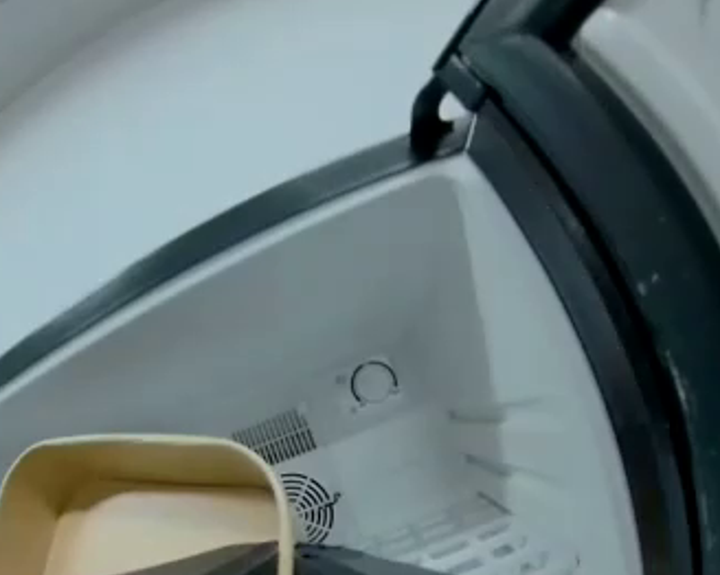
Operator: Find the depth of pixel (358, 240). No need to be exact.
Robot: Approx. 164mm.
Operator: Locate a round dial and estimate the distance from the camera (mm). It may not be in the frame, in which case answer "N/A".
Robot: (374, 380), 323mm
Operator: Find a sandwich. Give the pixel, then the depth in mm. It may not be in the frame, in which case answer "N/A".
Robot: N/A
